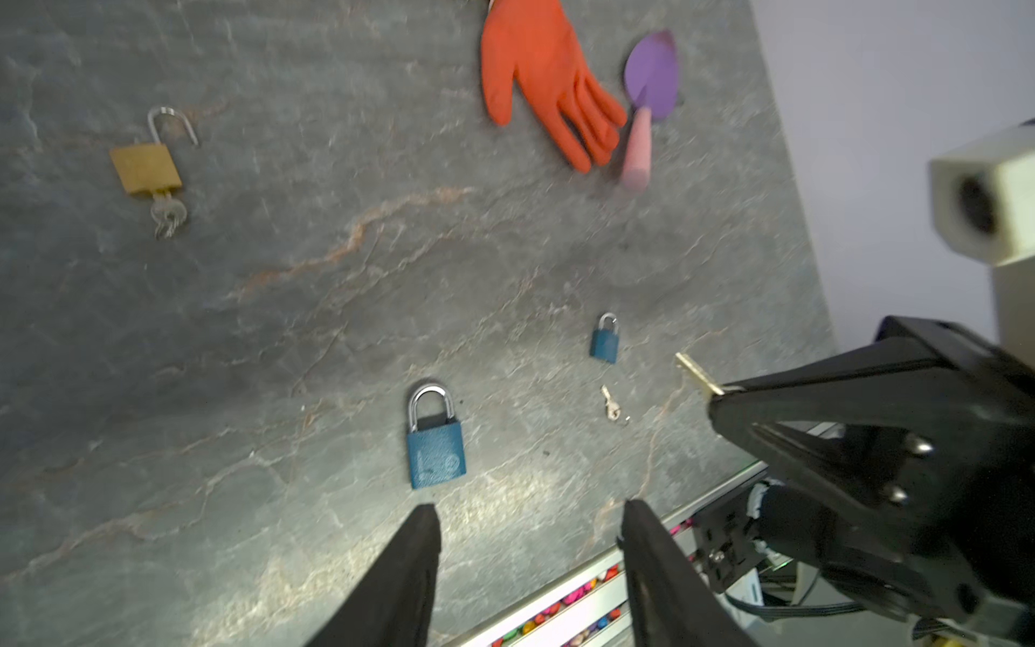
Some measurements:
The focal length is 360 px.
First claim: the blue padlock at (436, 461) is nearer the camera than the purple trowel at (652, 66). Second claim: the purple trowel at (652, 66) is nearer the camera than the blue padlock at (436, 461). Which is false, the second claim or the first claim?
the second claim

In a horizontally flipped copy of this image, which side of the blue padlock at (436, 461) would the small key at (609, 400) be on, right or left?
left

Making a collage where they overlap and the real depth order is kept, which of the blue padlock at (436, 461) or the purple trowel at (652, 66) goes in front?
the blue padlock

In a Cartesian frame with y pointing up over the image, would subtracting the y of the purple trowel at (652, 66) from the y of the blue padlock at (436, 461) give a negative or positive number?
negative

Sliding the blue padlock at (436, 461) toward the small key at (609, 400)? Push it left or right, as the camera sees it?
right

